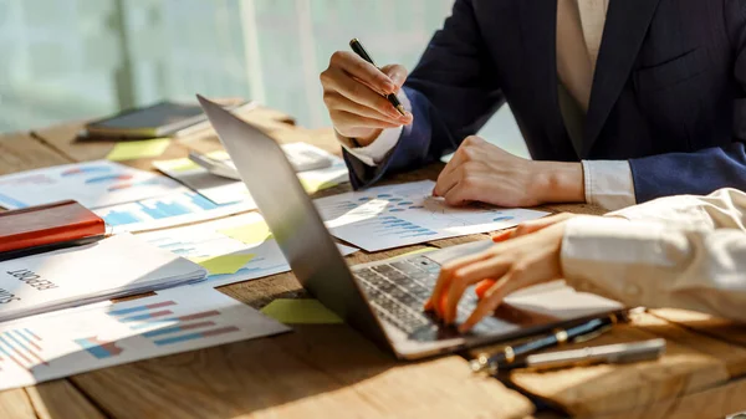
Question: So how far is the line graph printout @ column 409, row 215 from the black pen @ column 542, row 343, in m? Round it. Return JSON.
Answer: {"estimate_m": 0.5}

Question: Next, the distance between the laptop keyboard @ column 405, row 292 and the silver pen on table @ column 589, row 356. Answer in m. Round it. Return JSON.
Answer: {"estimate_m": 0.2}

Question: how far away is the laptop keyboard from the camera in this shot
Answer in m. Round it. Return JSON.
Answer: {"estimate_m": 1.4}

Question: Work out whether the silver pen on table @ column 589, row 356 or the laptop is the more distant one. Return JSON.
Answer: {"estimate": "laptop"}

